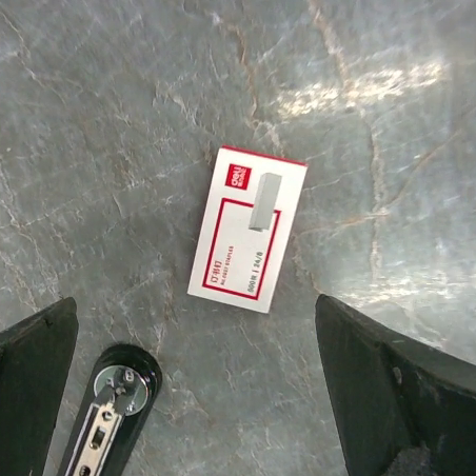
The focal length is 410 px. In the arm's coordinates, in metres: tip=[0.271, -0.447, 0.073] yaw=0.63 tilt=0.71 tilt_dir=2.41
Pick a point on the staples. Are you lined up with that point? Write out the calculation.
Staples: at (248, 229)
Spot straight below the gripper: (213, 278)
Gap right in the image ≈ 0.016 m
Gap up in the image ≈ 0.023 m
Image right, in the arm's axes = (cos(yaw), sin(yaw)) = (cos(0.63), sin(0.63)) = (0.808, 0.589)
Image up, in the arm's axes = (-sin(yaw), cos(yaw)) = (-0.589, 0.808)
Move = gap right × image right + gap up × image up = 0.016 × (0.808, 0.589) + 0.023 × (-0.589, 0.808) = (-0.001, 0.028) m
New position = tip + move = (0.271, -0.447) + (-0.001, 0.028) = (0.270, -0.419) m
Length of the move = √((-0.001)² + 0.028²) = 0.028 m
Lined up (within 0.02 m)? 0.028 ≥ 0.02, so no
